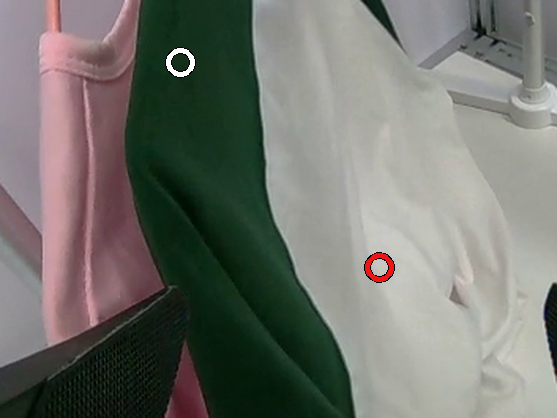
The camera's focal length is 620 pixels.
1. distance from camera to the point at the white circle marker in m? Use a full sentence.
The camera is separated from the point at the white circle marker by 0.21 m.
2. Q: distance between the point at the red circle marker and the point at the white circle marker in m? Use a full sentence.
The distance from the point at the red circle marker to the point at the white circle marker is 0.28 m.
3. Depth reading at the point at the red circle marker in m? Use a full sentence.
The point at the red circle marker appears at a camera distance of 0.45 m.
